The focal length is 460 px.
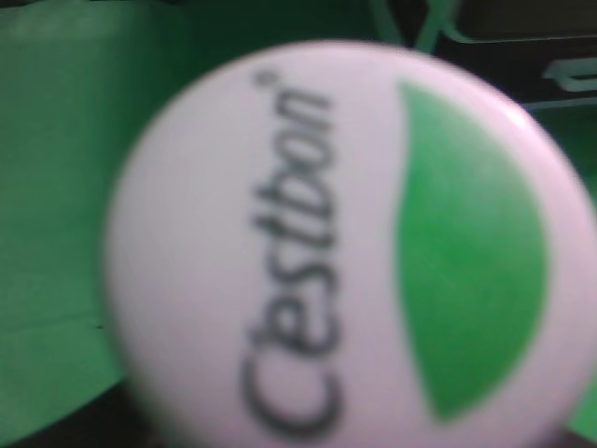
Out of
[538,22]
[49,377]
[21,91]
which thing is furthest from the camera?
[21,91]

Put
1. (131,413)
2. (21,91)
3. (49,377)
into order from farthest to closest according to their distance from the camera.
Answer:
(21,91), (49,377), (131,413)

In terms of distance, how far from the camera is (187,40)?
535 mm

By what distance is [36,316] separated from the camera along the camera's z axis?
0.35 meters

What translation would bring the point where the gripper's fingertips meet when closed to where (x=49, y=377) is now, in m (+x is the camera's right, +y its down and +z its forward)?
(-0.179, 0.088, 0.208)

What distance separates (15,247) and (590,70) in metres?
0.55

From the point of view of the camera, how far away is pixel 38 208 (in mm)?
401

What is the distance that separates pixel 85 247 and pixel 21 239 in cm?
5.2

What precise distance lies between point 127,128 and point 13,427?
10.67 inches

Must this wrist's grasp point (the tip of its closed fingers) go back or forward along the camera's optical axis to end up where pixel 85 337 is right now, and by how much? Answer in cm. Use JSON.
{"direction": "forward", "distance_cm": 22.5}

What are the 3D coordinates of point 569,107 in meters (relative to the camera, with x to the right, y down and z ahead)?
(0.305, -0.114, 0.521)

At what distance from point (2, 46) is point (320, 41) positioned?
13.91 inches

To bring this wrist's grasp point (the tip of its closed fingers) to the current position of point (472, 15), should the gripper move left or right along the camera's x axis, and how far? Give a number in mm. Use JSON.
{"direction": "right", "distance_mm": 144}

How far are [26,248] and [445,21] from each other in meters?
0.40

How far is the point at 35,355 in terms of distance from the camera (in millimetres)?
336

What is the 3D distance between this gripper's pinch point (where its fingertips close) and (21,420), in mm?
292

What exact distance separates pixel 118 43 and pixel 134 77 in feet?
0.19

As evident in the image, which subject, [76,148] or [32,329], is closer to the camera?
[32,329]

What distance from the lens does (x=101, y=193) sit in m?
0.41

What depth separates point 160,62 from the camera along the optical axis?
1.681 ft

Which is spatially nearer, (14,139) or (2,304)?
(2,304)

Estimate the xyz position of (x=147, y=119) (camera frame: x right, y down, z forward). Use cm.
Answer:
(-15.2, -9.0, 46.6)

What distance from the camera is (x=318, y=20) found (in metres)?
0.58

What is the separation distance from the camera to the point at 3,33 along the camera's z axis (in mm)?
514

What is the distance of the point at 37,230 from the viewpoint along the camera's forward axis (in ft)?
1.28

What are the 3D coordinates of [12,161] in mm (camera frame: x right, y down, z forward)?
(-262, -43, 425)

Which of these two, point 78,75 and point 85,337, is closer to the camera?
point 85,337
